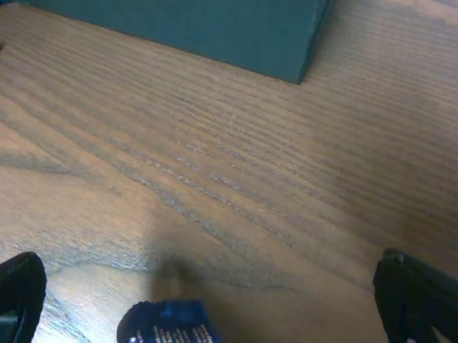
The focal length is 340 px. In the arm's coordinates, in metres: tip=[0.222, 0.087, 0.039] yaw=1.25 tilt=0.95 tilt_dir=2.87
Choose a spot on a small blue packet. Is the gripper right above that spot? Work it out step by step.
Small blue packet: pixel (169, 321)
Spot straight below the gripper: (215, 299)
Error right in the image ≈ -0.015 m
Error up in the image ≈ -0.009 m
Image right, in the arm's axes = (cos(yaw), sin(yaw)) = (cos(1.25), sin(1.25)) = (0.315, 0.949)
Image up, in the arm's axes = (-sin(yaw), cos(yaw)) = (-0.949, 0.315)
Move = error right × image right + error up × image up = -0.015 × (0.315, 0.949) + (-0.009) × (-0.949, 0.315) = (0.004, -0.017) m
New position = tip + move = (0.222, 0.087) + (0.004, -0.017) = (0.226, 0.070) m
Distance to move = √(0.004² + (-0.017)²) = 0.017 m
Lined up (within 0.02 m)? 0.017 < 0.02, so yes
